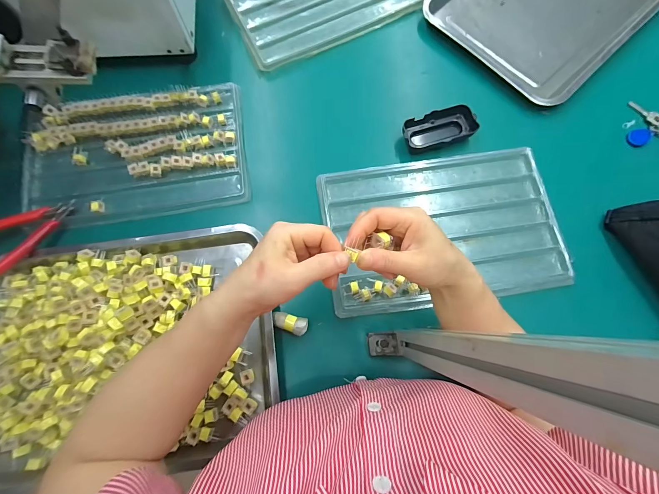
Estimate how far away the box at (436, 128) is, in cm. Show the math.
Edge pixels: (404, 139), (475, 117)
True size ≈ 11.5 cm
Size in the image = sqrt((475 - 404)^2 + (139 - 117)^2) = 74 px
Focal length ≈ 300 px
Depth = focal length * true size / size in the image = 300 * 11.5 / 74 = 46.6 cm
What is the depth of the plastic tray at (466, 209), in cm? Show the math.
Edge pixels: (332, 293), (570, 260)
True size ≈ 34.6 cm
Size in the image = sqrt((570 - 332)^2 + (293 - 260)^2) = 240 px
Depth = focal length * true size / size in the image = 300 * 34.6 / 240 = 43.2 cm
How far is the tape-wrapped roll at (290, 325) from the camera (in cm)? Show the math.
Edge pixels: (273, 319), (307, 328)
True size ≈ 4.7 cm
Size in the image = sqrt((307 - 273)^2 + (328 - 319)^2) = 35 px
Depth = focal length * true size / size in the image = 300 * 4.7 / 35 = 40.3 cm
